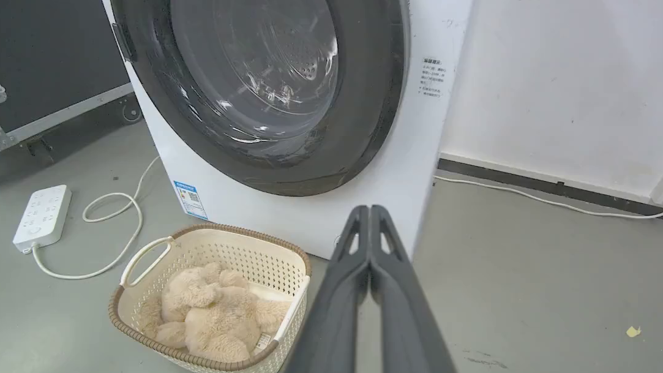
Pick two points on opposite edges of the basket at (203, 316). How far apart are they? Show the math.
Actual size ~ 25.3 cm
Edges: (183, 367), (240, 229)
Size in pixels = sqrt((240 - 183)**2 + (367 - 229)**2) = 149 px
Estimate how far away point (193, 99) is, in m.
0.533
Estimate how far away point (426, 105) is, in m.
0.412
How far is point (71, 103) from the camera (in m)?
0.992
